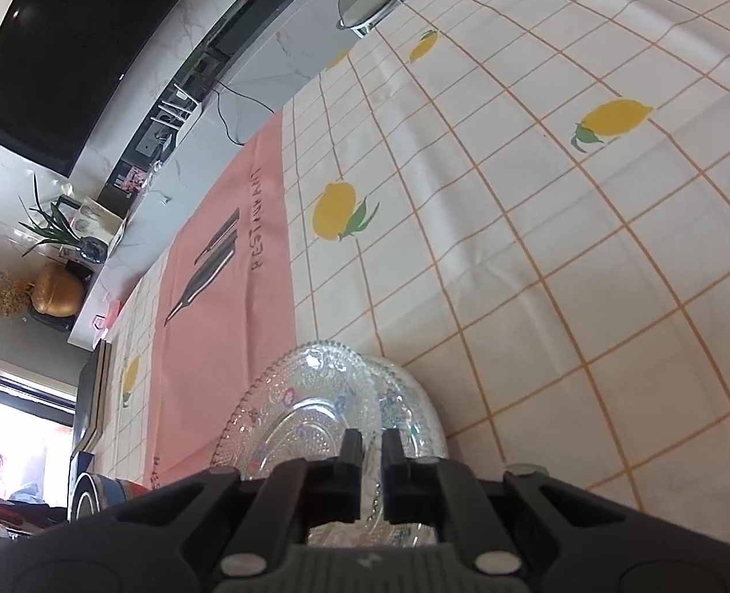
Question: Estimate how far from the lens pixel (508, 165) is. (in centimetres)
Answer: 23.3 centimetres

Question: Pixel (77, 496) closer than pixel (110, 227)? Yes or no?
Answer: Yes

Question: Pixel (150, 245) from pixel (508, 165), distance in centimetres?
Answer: 202.0 centimetres

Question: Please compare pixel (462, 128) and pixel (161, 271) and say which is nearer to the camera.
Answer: Pixel (462, 128)

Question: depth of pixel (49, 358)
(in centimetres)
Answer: 221.9 centimetres

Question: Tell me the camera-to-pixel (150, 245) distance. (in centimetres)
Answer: 191.0 centimetres

